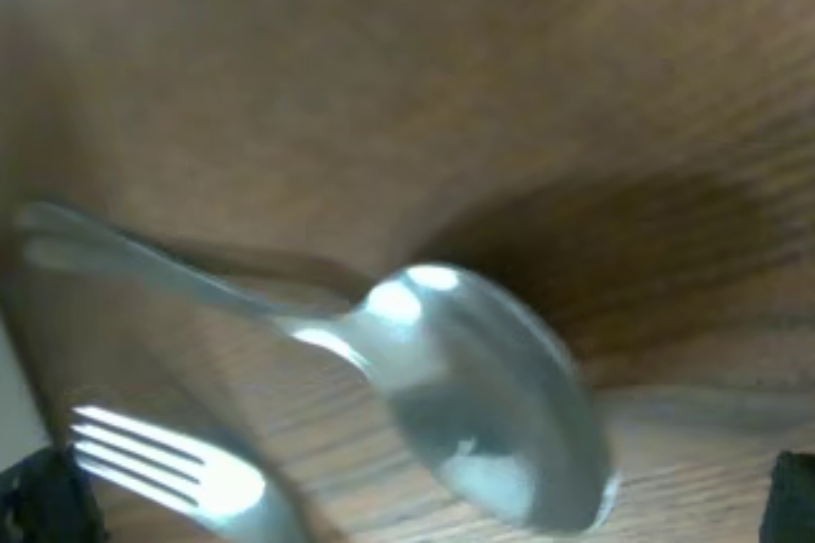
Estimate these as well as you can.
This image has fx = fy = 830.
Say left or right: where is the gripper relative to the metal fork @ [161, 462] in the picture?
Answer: right
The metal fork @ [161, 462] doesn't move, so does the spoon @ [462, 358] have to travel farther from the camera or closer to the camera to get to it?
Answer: farther
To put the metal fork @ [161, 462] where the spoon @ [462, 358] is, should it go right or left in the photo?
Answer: right
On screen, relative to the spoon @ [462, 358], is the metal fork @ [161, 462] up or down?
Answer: down
